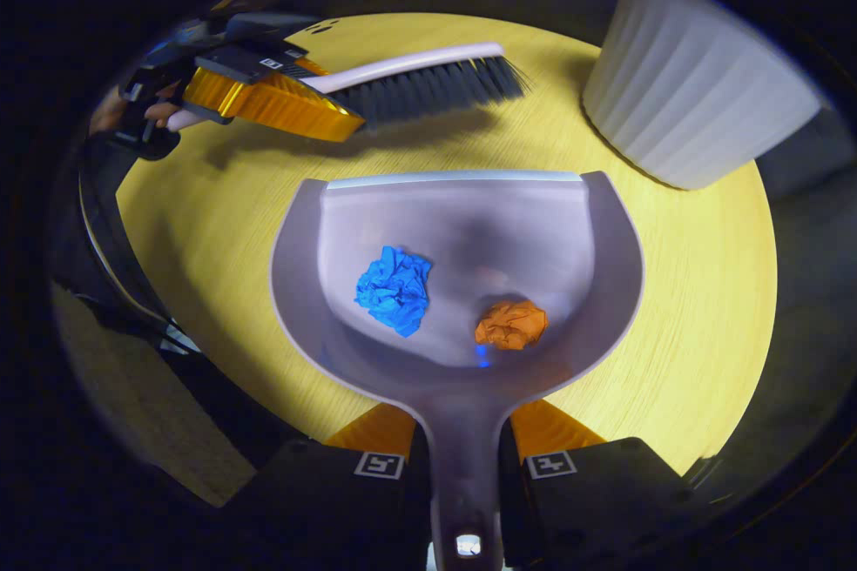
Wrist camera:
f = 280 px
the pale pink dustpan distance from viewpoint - 17.5 cm.
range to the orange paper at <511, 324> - 15.3 cm.
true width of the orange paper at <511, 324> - 4.1 cm.
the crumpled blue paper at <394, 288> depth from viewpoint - 16.5 cm.
